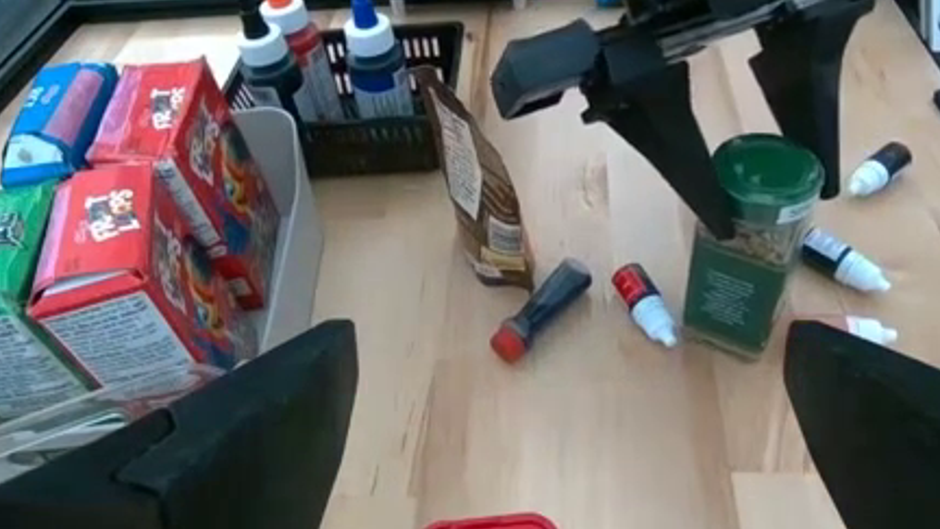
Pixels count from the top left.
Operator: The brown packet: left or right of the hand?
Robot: left
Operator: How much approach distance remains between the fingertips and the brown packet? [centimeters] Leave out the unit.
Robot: 24.1
